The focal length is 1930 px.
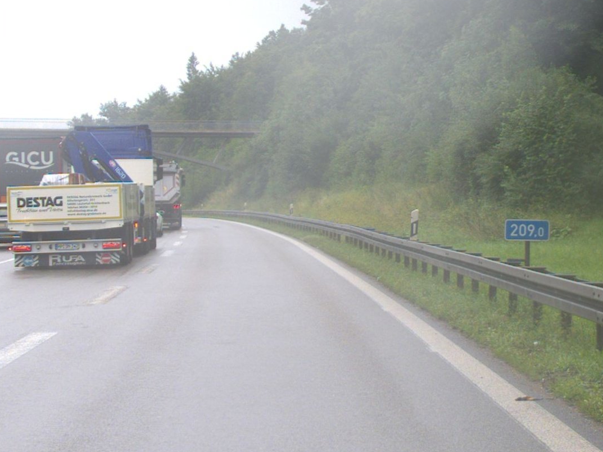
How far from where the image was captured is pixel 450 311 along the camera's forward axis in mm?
24584

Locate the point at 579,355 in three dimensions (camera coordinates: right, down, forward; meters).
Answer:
(2.42, 1.13, 16.76)

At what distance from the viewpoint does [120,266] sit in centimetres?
4253

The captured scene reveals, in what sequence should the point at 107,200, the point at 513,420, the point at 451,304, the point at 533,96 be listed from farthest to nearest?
the point at 533,96
the point at 107,200
the point at 451,304
the point at 513,420

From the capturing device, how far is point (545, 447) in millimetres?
11823

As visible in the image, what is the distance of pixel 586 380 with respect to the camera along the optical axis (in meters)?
15.1

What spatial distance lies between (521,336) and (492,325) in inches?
101

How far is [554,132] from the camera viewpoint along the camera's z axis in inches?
2224

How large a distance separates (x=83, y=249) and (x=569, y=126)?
1928 cm

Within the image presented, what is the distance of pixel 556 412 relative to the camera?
13.5 metres

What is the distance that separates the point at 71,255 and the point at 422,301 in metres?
16.3

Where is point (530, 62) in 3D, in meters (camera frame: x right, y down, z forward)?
(8.17, -5.81, 68.57)

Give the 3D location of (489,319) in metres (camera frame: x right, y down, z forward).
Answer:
(2.25, 1.12, 23.04)

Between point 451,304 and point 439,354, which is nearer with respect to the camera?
point 439,354

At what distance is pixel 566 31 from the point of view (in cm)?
7077

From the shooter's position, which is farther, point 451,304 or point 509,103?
point 509,103

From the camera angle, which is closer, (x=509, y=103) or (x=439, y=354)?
(x=439, y=354)

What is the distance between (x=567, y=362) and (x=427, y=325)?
6.72 m

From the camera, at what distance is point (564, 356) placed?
1744 cm

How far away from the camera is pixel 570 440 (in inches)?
473

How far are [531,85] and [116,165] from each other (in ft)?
60.7

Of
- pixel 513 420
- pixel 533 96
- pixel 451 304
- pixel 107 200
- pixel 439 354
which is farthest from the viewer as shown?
pixel 533 96

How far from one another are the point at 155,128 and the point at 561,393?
1771 inches
